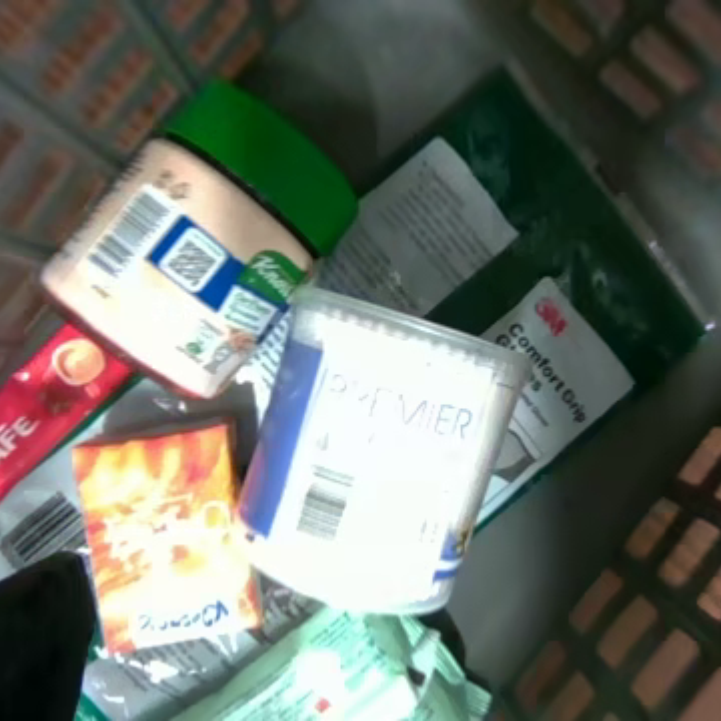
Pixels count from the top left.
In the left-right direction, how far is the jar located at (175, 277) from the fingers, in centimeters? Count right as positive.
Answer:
-6.6
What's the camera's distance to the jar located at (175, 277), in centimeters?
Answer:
18.2
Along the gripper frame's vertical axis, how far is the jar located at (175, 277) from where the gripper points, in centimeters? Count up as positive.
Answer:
1.3
